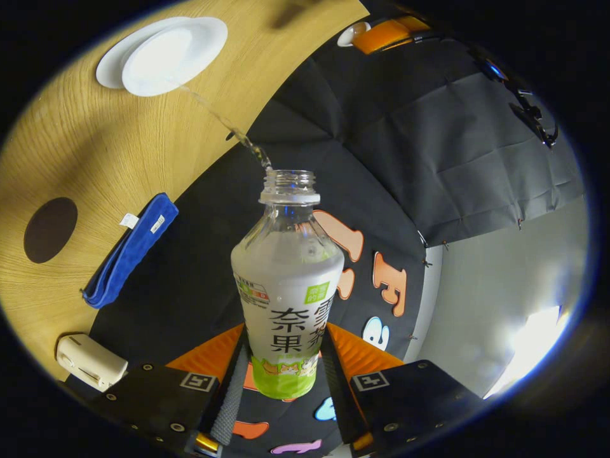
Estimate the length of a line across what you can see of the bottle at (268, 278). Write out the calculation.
True size ≈ 4.8 cm
Edge pixels: (233, 270), (333, 295)
Size in pixels = √((333 − 233)² + (295 − 270)²) = 103 px
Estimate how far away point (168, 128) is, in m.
0.23
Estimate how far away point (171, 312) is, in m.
0.43
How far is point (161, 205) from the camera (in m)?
0.41
